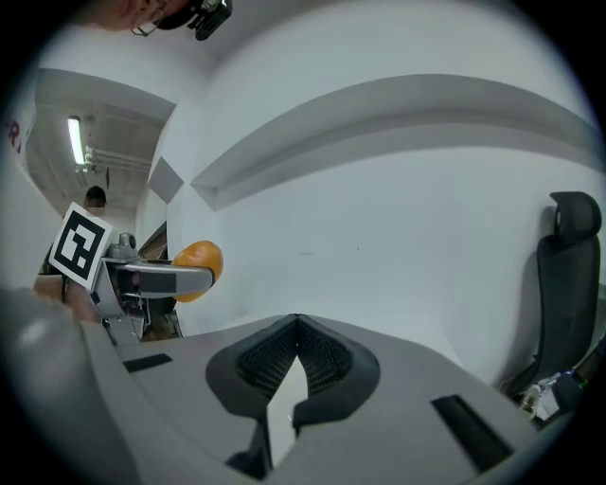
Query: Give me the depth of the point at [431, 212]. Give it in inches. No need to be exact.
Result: 13 inches
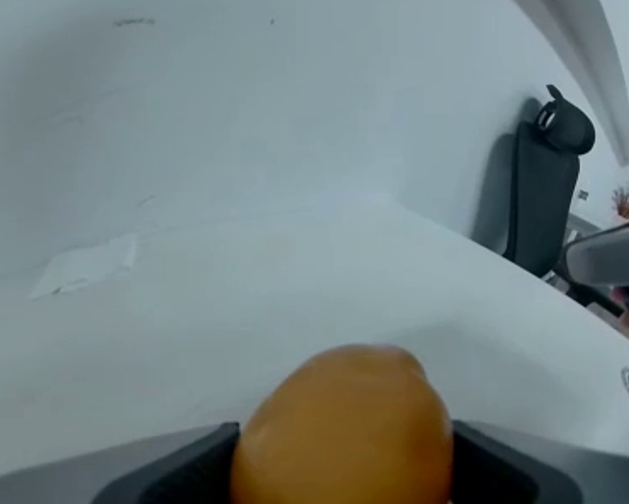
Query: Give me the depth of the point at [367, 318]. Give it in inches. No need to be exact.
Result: 8 inches
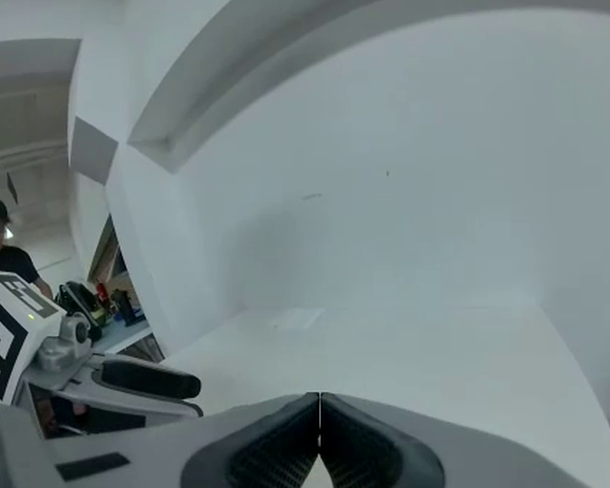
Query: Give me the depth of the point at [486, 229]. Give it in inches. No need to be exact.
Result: 12 inches
